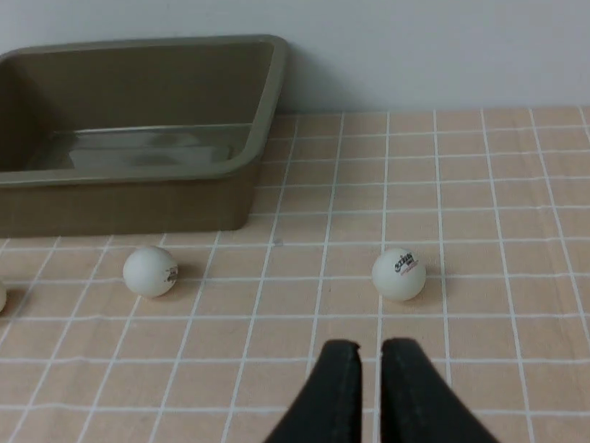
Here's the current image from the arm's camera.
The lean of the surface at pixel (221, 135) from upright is 90 degrees.
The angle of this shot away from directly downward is 49 degrees.
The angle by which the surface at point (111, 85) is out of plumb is 5 degrees.
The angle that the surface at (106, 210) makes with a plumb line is 16 degrees.
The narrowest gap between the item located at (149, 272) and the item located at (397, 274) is 15.3 cm.
